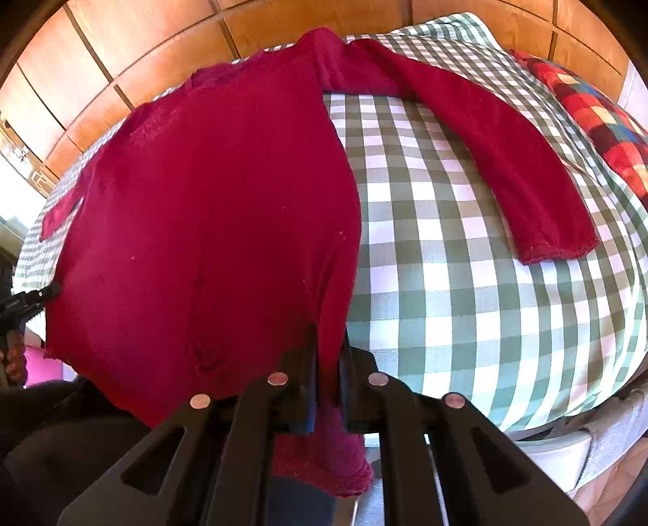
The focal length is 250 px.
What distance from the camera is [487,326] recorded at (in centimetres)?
11.9

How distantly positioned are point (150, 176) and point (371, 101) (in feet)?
0.792

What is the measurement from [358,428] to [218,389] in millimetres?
89

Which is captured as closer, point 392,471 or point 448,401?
point 392,471

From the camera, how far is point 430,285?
133 mm

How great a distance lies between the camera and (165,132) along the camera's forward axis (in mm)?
232

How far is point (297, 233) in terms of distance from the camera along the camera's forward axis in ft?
0.464

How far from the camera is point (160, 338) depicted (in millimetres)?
135

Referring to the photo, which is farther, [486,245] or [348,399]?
[486,245]

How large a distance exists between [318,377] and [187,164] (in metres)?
0.213

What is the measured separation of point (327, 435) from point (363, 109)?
0.264 metres

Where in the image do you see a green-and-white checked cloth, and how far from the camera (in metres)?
(466, 283), 0.132 metres

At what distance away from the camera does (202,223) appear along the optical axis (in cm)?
15.9

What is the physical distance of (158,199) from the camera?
7.15 inches

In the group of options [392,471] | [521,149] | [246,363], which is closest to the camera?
[392,471]

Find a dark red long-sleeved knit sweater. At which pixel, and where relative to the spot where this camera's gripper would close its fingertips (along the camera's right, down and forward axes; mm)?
[211,211], offset (-81, -79, 33)

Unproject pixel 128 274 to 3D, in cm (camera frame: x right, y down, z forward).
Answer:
(-15.9, 0.2, 15.9)

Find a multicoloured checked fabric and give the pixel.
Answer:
(600, 121)

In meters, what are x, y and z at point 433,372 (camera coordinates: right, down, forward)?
(0.058, 0.054, 0.116)

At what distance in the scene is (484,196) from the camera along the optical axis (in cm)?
15.0
